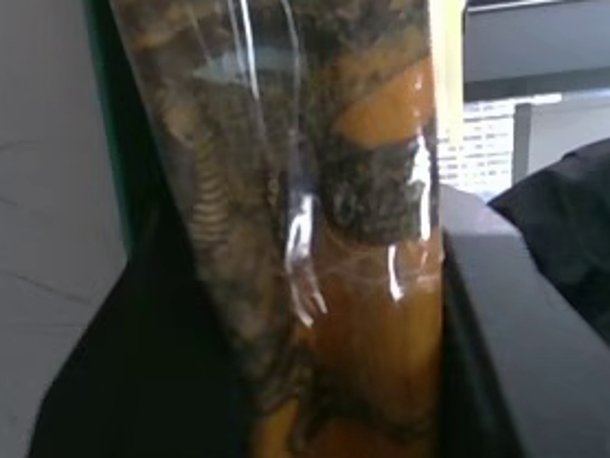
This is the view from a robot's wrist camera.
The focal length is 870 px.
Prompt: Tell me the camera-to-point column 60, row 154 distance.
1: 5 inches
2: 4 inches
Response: 2

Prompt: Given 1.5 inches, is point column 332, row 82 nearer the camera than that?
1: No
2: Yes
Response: 1

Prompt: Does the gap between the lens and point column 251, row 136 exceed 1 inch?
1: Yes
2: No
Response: 1

